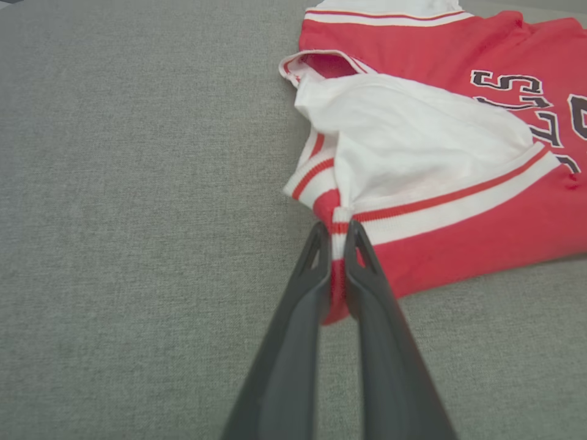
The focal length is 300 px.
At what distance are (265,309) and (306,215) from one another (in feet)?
0.179

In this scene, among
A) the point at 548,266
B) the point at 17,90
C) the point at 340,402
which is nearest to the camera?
the point at 340,402

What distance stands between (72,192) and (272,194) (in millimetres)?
112

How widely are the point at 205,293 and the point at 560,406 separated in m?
0.186

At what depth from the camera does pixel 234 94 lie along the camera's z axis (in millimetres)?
206

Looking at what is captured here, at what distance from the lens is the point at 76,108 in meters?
0.204

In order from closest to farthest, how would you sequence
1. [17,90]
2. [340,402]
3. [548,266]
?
[340,402] < [548,266] < [17,90]

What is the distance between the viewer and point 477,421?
13.1 cm

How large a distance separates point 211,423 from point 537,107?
0.958ft

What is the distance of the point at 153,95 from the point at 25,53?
0.123 meters

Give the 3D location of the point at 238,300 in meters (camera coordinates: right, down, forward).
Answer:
(-0.027, 0.040, 0.152)

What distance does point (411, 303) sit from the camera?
0.494 ft

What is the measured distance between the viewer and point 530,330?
0.144 metres

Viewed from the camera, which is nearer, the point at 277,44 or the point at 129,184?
the point at 129,184

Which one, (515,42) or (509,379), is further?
(515,42)

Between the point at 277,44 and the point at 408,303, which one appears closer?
the point at 408,303

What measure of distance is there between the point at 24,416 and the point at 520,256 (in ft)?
0.832

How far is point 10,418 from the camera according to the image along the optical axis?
5.35 inches

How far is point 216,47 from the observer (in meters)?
0.229

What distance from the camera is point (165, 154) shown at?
186 millimetres

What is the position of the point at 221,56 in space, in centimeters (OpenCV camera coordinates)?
(-5.4, -12.2, 22.4)

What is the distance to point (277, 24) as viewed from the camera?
0.803ft

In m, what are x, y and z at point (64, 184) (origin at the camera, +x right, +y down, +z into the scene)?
(-0.130, -0.021, 0.179)
